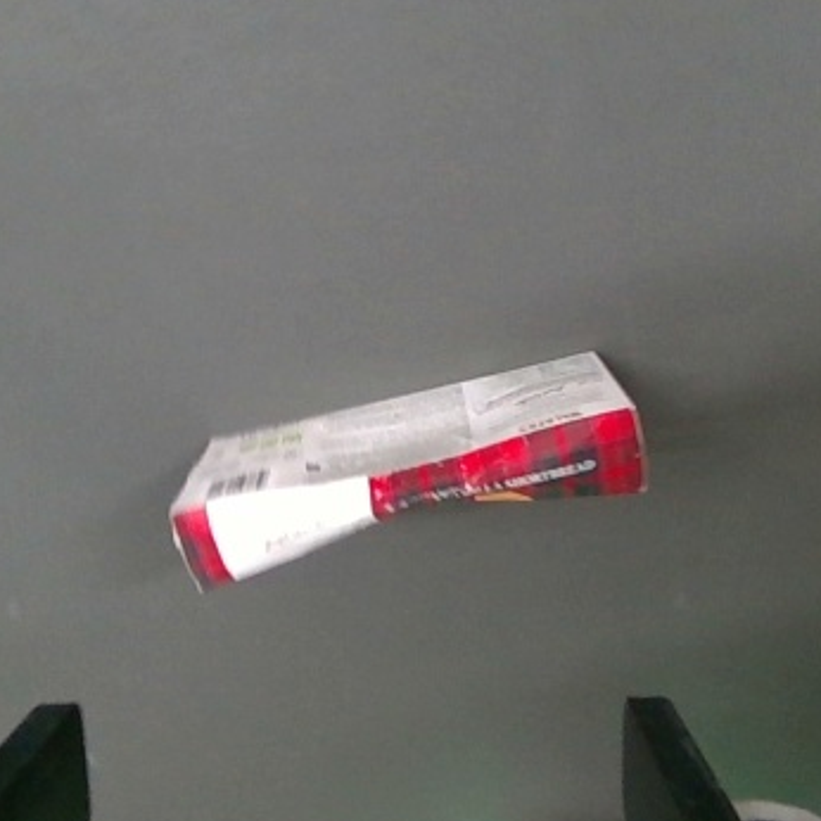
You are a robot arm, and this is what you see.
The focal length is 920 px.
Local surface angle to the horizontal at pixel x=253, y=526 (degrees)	9
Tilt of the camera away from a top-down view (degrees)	19
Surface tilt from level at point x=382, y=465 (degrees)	90
